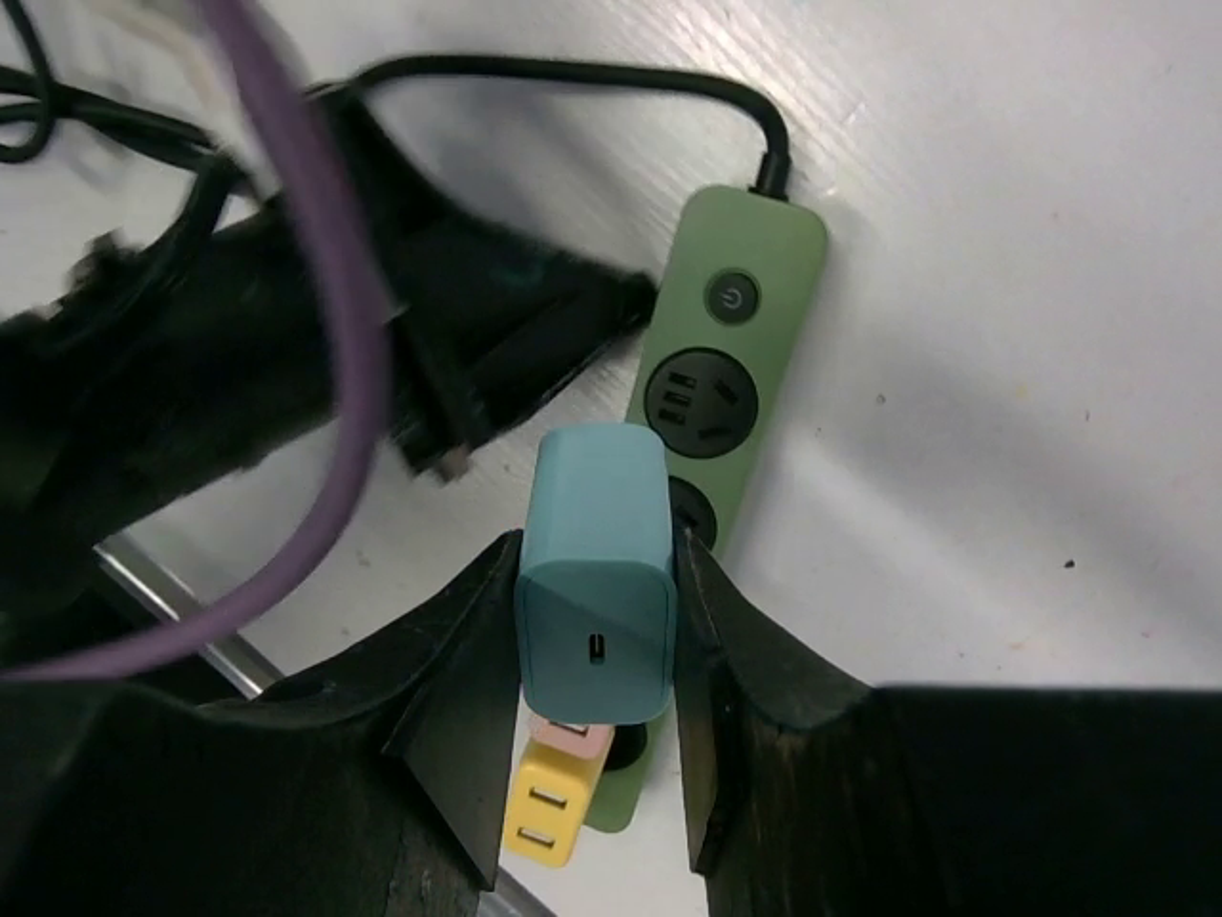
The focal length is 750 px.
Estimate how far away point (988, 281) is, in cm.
23.8
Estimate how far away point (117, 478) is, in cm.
16.8
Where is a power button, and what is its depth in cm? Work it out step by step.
Pixel: (732, 297)
Edge pixels: (705, 297), (758, 297)
Apparent size = 758 - 705 = 53 px
True size ~ 1.6 cm
Depth = focal length * true size / apparent size = 750 * 1.6 / 53 = 22.6 cm
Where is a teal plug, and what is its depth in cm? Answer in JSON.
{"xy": [596, 581], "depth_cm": 12.3}
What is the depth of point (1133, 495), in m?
0.245
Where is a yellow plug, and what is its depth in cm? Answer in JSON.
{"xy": [554, 788], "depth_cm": 23.6}
